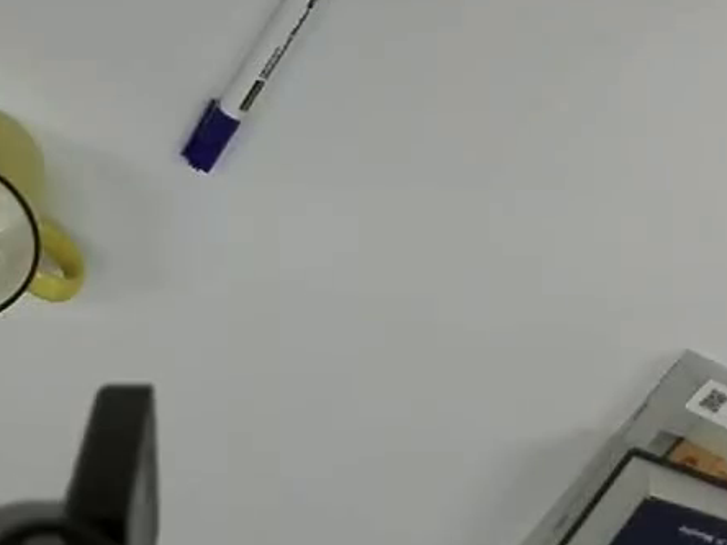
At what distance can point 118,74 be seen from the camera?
64.8 centimetres

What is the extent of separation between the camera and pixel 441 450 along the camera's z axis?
2.671 ft

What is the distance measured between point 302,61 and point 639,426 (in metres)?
0.345

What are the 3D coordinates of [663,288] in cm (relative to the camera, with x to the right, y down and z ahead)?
(18.7, 1.0, 77.5)

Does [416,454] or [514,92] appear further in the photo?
[416,454]

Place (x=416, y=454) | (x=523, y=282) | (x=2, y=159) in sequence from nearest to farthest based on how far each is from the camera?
(x=2, y=159), (x=523, y=282), (x=416, y=454)

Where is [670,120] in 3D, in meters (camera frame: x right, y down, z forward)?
(0.176, -0.088, 0.715)

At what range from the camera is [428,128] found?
693 mm

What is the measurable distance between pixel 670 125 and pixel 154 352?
0.337 m

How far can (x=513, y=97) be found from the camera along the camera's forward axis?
2.269ft

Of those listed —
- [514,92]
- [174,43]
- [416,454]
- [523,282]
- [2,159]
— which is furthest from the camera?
[416,454]

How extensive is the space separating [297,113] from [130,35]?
10.3 centimetres

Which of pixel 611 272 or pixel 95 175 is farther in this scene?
pixel 611 272

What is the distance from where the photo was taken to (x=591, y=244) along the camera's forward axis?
74.9 cm

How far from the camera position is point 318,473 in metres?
0.808

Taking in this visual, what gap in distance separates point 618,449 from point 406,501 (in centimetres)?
14.7

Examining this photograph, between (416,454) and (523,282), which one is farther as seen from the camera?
(416,454)

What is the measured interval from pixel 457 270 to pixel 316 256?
88mm

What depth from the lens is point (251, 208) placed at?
2.297ft

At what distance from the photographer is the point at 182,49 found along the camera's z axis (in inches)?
25.44

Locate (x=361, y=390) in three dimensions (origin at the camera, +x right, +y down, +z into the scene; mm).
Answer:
(-3, 76, 779)

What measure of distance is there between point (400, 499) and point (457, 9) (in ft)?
1.136

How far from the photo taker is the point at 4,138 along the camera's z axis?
2.039 ft
